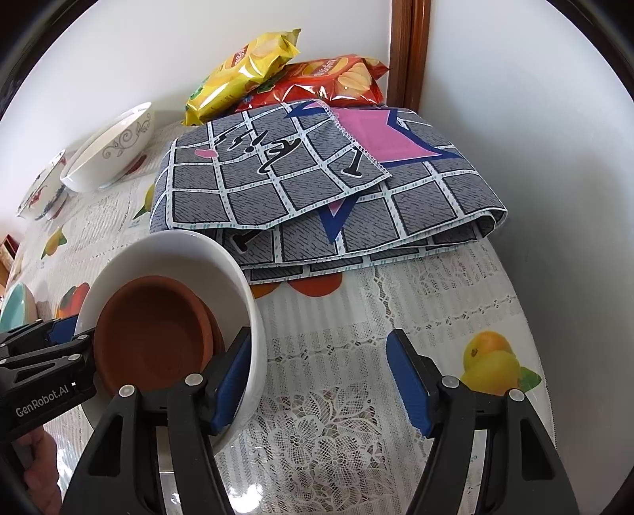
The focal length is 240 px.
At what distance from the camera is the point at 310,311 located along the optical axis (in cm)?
14.9

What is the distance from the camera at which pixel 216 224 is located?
12.8 centimetres

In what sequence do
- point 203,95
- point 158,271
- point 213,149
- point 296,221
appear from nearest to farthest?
1. point 158,271
2. point 296,221
3. point 213,149
4. point 203,95

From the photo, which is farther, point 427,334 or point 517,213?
point 517,213

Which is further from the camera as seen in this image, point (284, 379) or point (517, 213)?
point (517, 213)

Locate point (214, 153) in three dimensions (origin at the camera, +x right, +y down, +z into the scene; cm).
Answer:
(-9.5, -10.3, 18.4)

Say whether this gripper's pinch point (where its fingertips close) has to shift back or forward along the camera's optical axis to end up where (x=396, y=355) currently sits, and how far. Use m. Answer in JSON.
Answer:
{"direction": "back", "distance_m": 0.034}

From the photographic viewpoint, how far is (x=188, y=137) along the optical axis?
0.190m

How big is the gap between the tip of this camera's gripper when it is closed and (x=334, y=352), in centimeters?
1.4

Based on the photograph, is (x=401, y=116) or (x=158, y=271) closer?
(x=158, y=271)

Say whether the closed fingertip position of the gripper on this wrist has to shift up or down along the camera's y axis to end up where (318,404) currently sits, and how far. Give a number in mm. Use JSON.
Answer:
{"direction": "down", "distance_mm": 38}

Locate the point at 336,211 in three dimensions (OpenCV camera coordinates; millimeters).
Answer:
(9, -39, 160)

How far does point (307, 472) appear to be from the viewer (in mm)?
101

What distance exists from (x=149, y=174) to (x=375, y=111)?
0.282 meters

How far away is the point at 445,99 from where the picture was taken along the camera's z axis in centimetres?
29.3

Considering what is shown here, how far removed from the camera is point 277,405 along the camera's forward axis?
0.399ft

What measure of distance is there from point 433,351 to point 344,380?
0.057 m

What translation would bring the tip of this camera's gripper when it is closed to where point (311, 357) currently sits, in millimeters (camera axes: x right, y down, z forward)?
(-7, 14, 6)

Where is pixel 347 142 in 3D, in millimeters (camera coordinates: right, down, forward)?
(21, -103, 177)

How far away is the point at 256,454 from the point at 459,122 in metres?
0.458

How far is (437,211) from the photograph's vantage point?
0.447 feet

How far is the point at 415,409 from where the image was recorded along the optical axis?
70 mm

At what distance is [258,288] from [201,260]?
5.2 centimetres

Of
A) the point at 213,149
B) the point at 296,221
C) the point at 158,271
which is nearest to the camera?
the point at 158,271

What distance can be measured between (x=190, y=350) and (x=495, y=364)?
0.181 meters

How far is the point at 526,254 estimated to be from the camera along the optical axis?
0.775 feet

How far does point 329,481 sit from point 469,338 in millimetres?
122
